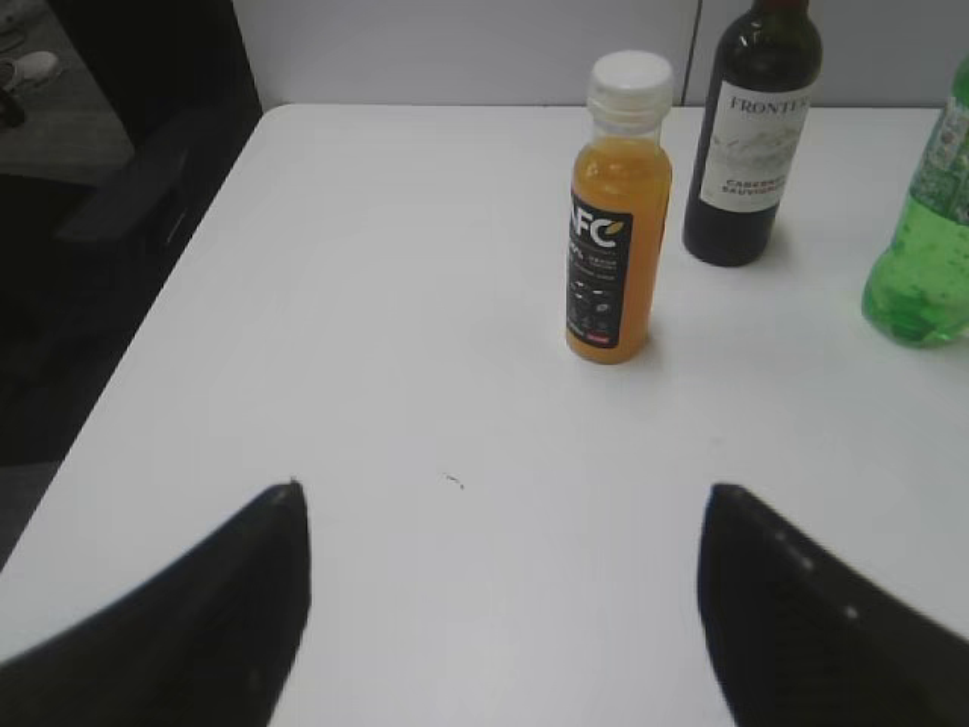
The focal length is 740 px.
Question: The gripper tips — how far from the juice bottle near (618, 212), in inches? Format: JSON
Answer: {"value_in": 11.3}

